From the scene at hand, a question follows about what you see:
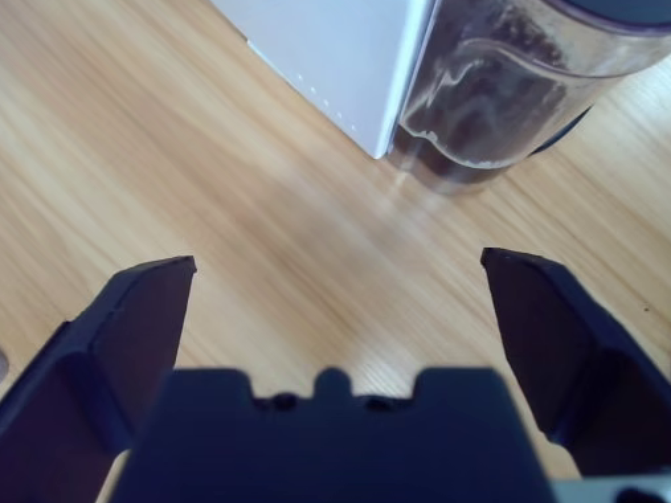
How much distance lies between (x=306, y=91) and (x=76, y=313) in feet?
0.705

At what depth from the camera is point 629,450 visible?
0.225 ft

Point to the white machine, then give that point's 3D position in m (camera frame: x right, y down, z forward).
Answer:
(320, 20), at (-0.007, -0.106, 0.188)

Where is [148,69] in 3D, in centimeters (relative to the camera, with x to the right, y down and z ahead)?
(-13.2, -12.8, 28.4)

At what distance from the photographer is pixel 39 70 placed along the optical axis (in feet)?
0.934

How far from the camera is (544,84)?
5.31 inches

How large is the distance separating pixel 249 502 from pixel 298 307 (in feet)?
0.725

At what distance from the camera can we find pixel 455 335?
258 millimetres

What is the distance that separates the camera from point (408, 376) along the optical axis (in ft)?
0.833

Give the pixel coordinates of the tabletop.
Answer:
[97,139]

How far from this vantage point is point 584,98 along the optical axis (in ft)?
0.484

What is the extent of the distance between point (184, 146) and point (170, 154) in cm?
1.1

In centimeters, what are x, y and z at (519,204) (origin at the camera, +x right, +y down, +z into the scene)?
(12.4, -3.1, 26.9)

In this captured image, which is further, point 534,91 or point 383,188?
point 383,188

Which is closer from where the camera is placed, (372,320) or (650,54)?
(650,54)

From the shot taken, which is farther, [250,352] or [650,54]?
[250,352]

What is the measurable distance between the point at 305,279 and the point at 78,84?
0.213 m

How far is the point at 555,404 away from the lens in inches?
3.33

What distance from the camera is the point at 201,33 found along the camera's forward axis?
287 mm
